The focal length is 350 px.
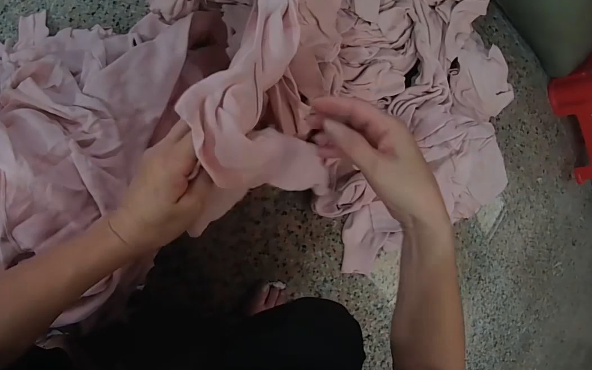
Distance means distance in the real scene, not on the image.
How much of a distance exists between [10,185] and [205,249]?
0.379 metres

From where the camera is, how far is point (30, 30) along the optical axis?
1.600 feet

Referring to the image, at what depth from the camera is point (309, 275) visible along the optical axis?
0.673m

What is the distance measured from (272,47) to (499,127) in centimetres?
80.2

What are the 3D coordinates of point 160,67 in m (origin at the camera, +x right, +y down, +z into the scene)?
(-0.181, -0.163, 0.430)

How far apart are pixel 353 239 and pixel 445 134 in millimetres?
277

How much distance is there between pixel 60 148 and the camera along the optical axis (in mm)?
299

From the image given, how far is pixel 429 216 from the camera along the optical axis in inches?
10.50

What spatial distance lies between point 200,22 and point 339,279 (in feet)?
1.821

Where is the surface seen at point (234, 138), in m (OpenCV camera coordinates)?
(-0.045, -0.034, 0.250)

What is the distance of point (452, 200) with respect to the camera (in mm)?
645

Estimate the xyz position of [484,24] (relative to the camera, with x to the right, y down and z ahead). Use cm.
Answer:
(60.5, -46.9, 86.3)

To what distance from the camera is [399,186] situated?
263 millimetres

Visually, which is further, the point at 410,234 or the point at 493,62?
the point at 493,62

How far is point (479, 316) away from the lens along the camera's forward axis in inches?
32.92

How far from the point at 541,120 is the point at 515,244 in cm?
42.2

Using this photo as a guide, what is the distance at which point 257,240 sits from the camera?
0.639 meters

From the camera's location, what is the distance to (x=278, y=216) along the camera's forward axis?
2.133 ft

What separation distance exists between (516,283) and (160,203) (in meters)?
1.078
